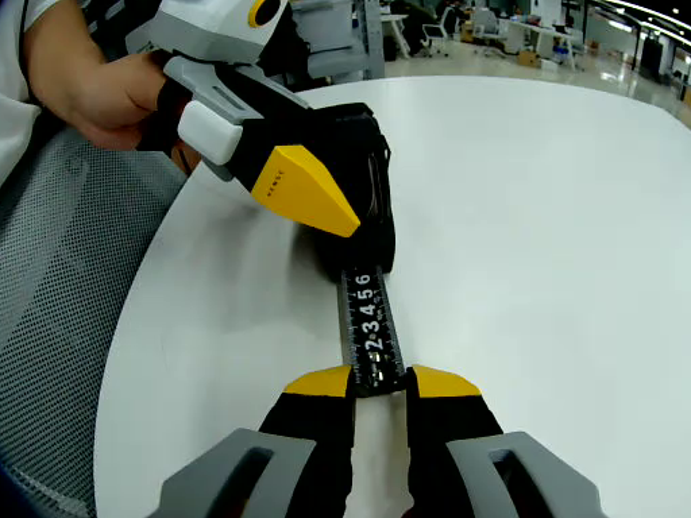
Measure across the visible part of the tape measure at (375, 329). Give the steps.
Actual span ≈ 2.2 cm
Edge pixels: (346, 336), (394, 325)
Span in the image = √((394 − 346)² + (336 − 325)²) = 49 px
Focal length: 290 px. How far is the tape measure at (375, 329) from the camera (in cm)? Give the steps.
Distance from the camera = focal length × actual span ÷ span in the image = 290 × 2.2 ÷ 49 = 13.0 cm
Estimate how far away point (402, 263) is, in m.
0.180
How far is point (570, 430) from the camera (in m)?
0.089
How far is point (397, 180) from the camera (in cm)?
25.1
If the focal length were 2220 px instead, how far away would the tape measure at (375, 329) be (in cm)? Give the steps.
Distance from the camera = focal length × actual span ÷ span in the image = 2220 × 2.2 ÷ 49 = 99.7 cm
